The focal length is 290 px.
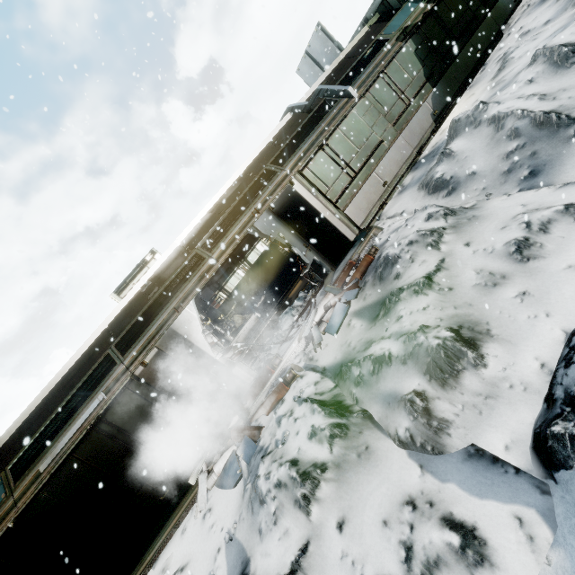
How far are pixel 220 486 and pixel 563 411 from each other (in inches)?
242

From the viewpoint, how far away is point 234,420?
23.4ft

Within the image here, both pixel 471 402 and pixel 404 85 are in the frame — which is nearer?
pixel 471 402

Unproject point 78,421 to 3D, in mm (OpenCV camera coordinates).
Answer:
(-5086, 3270, 7000)

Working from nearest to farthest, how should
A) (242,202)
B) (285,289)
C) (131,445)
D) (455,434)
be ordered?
1. (455,434)
2. (131,445)
3. (242,202)
4. (285,289)

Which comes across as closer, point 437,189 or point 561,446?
point 561,446

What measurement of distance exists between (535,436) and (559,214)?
3.46m

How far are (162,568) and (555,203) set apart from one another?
10.1 metres

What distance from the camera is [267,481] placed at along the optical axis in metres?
4.33

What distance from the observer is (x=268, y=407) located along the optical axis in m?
6.45

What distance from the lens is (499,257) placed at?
4684 mm

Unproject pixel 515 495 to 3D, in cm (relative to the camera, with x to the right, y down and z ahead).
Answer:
(233, 213, 294)

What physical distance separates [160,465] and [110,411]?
1817 millimetres

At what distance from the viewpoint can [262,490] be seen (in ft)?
14.1

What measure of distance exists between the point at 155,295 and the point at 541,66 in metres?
11.3

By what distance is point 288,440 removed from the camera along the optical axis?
15.8 feet

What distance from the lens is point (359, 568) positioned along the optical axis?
318 centimetres

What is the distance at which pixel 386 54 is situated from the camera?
33.8ft

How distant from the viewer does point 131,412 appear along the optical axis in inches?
272

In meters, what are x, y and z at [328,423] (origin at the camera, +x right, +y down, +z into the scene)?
(0.63, 2.10, 4.44)

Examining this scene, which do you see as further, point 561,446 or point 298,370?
point 298,370

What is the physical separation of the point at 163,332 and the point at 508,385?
282 inches

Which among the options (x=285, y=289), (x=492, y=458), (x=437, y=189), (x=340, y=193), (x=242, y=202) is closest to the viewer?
(x=492, y=458)
